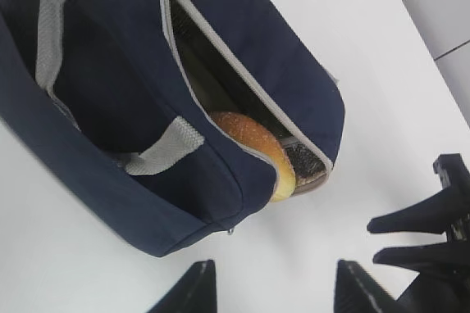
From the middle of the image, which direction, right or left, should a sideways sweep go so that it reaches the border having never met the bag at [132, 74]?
right
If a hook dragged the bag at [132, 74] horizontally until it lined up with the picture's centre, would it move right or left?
right
